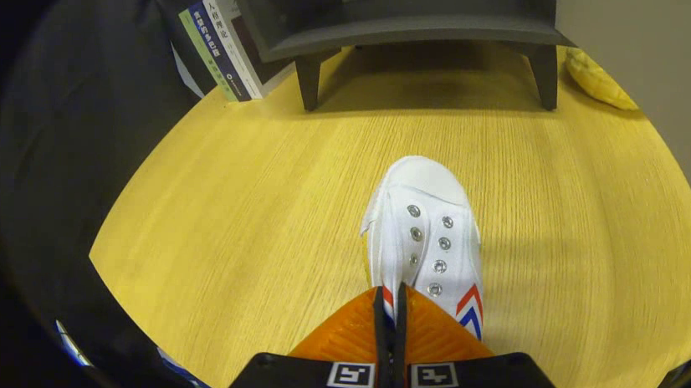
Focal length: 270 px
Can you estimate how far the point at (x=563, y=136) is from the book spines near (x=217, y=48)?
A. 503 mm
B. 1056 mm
A. 503 mm

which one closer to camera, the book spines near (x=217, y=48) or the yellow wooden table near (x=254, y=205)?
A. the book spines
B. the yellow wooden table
B. the yellow wooden table

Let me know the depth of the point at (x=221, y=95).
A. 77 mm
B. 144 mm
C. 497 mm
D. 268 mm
C. 497 mm

